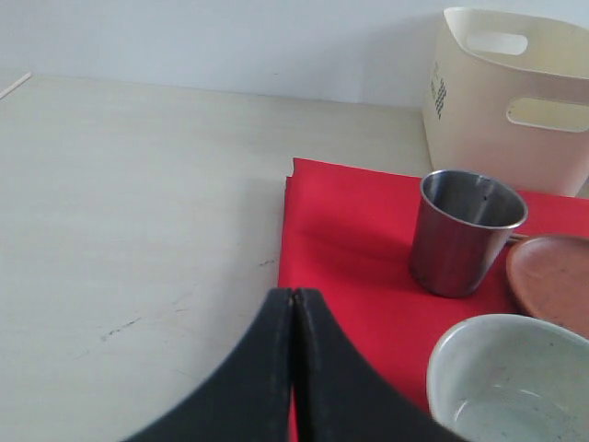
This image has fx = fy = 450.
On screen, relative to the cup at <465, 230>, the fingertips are lower.
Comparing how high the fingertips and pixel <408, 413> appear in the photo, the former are higher.
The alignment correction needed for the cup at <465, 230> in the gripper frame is 12 centimetres right and 6 centimetres down.
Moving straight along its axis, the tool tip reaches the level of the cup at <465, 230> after 19 centimetres.
